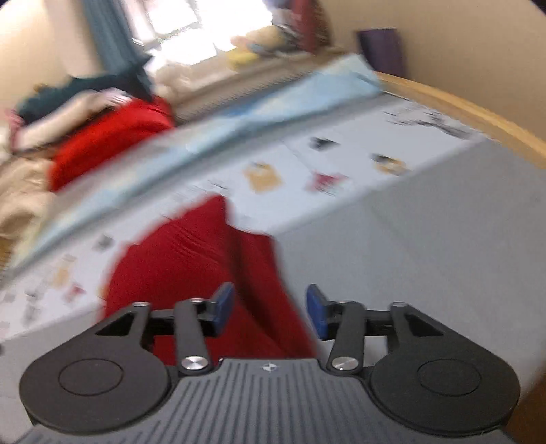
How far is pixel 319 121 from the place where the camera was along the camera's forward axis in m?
0.694

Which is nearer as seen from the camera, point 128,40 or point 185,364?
point 185,364

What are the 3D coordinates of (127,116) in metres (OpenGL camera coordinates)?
(-0.545, 0.431, -0.792)

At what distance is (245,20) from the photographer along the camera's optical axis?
1.602 meters

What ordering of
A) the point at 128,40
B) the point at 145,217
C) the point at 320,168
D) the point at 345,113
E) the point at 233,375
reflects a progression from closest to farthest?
the point at 233,375 → the point at 320,168 → the point at 145,217 → the point at 345,113 → the point at 128,40

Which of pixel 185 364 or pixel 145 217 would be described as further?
pixel 145 217

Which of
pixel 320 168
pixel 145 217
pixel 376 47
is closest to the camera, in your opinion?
pixel 320 168

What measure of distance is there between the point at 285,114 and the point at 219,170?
30.1 centimetres

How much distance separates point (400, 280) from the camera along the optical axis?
0.276m

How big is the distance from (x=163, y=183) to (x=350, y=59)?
2.610 ft

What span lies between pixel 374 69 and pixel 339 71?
1.451 ft

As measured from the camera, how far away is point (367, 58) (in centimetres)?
102.5

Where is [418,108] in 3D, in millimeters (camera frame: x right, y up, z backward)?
(434, 358, -597)

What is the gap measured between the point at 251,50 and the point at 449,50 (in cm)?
104.2

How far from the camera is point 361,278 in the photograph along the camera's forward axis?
29.7 cm

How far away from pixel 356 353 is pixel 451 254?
0.980 feet

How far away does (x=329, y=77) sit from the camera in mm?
783

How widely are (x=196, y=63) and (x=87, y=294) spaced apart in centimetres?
150.0

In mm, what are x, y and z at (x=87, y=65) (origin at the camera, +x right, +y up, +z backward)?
(-1241, 1115, -1110)

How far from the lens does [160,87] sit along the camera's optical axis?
118.5 cm

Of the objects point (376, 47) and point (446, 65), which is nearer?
point (446, 65)

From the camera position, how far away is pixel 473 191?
32.7 centimetres

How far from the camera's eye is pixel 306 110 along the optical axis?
0.752 meters
